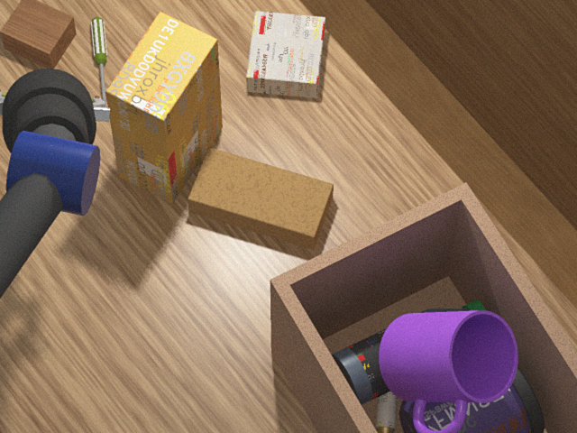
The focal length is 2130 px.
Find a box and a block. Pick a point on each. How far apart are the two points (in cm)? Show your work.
Box: pixel (286, 54), depth ≈ 213.0 cm
Block: pixel (38, 32), depth ≈ 213.7 cm
Gap across the image ≈ 25.0 cm
Depth gap = 213.7 - 213.0 = 0.7 cm
Distance = √(gap across the image² + depth gap²) = √(25.0² + 0.7²) = 25.0 cm
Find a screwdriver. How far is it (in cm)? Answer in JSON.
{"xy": [99, 49], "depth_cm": 215.4}
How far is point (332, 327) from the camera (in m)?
2.01
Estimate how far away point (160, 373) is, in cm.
201.4
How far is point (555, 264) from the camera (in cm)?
283.4
